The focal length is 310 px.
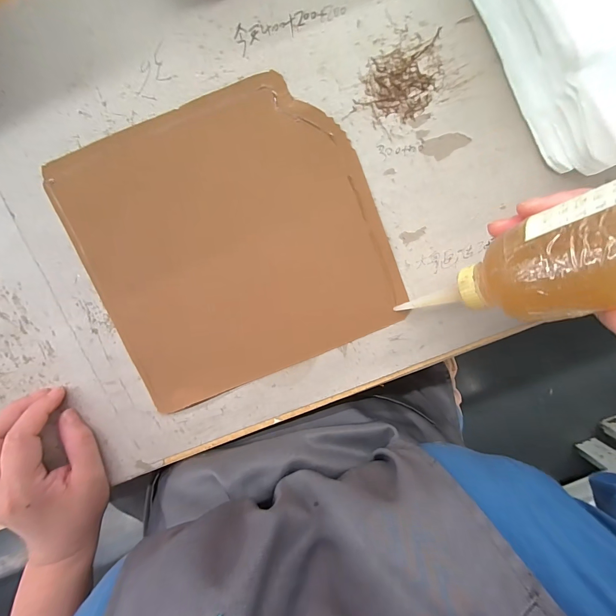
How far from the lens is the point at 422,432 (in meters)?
0.302

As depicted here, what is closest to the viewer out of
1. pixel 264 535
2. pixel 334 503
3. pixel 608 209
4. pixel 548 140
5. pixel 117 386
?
pixel 608 209

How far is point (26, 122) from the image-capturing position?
0.771 feet

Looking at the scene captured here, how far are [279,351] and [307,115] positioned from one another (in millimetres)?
188

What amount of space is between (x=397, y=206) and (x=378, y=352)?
12.2 centimetres

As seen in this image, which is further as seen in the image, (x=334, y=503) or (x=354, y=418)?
(x=354, y=418)

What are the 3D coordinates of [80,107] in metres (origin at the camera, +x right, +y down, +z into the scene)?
(-0.173, -0.152, 0.233)

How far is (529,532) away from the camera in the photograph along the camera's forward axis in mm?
176

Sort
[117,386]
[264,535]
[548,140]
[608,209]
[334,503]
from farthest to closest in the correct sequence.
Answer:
[117,386], [548,140], [334,503], [264,535], [608,209]

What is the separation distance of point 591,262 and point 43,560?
420 mm

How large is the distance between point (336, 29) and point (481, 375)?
4.922ft

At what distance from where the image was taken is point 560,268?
14.6cm

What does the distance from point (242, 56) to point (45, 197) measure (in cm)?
19.1

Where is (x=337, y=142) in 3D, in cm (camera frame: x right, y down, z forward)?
(2.3, -12.9, 24.0)

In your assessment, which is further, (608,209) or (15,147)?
(15,147)

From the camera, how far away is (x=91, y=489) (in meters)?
0.259

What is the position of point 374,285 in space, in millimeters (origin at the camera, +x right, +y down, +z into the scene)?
(56, -19, 257)

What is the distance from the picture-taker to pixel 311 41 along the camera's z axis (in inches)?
9.05

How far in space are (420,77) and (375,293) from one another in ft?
0.550

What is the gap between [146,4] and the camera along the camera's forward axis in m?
0.223

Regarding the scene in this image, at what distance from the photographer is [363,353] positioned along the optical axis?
26.4 cm

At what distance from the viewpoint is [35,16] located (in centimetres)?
22.4

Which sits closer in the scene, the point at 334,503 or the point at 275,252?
the point at 334,503
